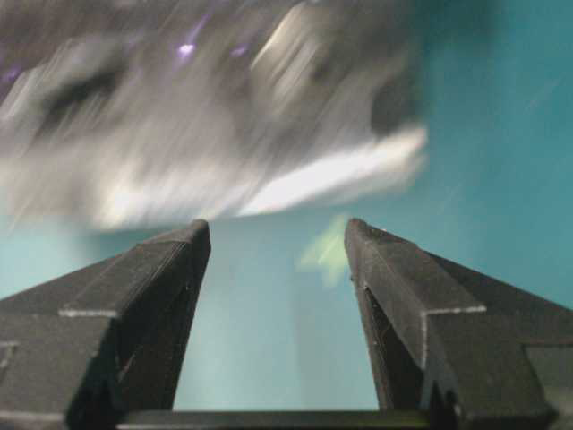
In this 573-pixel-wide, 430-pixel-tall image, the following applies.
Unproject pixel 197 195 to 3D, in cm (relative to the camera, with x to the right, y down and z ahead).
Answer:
(-3.0, -1.0, 20.5)

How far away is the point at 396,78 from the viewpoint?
189mm

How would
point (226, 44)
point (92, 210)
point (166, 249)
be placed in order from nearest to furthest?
point (166, 249) → point (226, 44) → point (92, 210)

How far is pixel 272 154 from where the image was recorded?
7.84 inches

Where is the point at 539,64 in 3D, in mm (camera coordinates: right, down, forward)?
(94, -59, 214)

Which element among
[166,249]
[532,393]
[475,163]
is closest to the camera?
[532,393]

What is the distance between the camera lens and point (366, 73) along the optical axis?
0.619 ft

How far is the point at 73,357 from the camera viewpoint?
0.08 meters

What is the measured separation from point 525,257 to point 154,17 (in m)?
0.17

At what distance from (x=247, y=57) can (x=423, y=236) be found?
0.349ft

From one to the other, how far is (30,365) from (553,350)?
0.07 m

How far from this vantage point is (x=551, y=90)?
0.22 m

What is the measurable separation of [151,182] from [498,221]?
140 millimetres

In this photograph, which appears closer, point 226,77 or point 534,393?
point 534,393

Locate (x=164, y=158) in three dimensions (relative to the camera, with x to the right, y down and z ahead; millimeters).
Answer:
(-40, -22, 198)

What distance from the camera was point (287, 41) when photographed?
184 millimetres

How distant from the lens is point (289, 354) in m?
0.26

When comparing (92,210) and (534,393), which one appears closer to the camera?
(534,393)

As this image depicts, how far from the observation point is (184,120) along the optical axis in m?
0.19

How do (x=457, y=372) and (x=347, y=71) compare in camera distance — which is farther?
(x=347, y=71)

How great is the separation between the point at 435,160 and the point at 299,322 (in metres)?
0.09

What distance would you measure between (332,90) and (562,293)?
0.14 meters

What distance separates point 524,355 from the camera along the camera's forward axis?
0.259 feet
